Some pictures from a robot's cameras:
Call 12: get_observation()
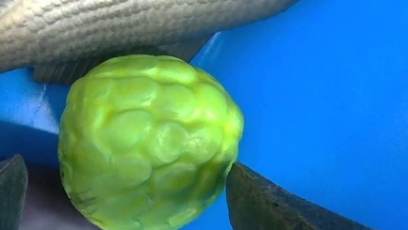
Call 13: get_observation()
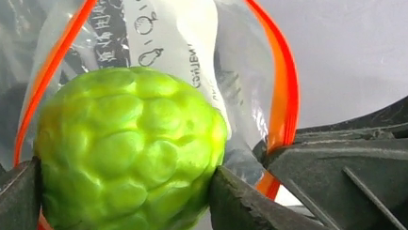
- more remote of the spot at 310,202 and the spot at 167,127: The spot at 310,202.
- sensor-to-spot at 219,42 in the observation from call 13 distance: 16.4 cm.
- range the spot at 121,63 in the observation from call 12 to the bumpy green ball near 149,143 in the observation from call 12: 3.3 cm.
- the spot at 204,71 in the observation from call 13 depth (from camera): 16.0 cm.
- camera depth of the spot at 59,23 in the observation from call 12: 14.5 cm.
